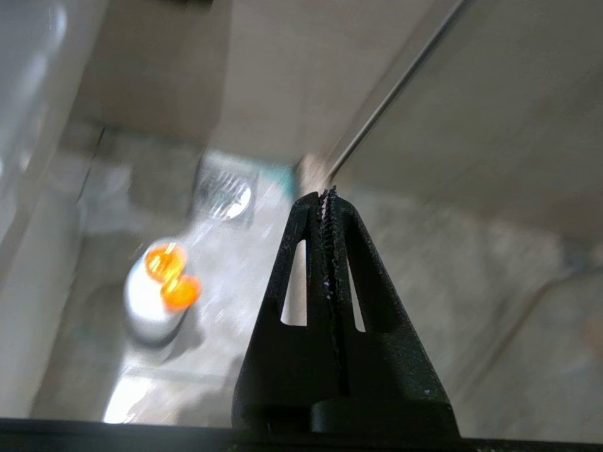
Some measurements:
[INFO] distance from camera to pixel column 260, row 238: 27.6 inches.
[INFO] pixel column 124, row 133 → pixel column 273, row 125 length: 10.0 inches.
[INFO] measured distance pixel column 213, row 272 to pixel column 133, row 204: 6.7 inches.
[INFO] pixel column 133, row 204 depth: 25.2 inches.
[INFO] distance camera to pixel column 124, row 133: 26.3 inches.
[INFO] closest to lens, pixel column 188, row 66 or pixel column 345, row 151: Pixel column 188, row 66.
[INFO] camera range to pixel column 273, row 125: 25.9 inches.
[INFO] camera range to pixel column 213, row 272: 25.3 inches.
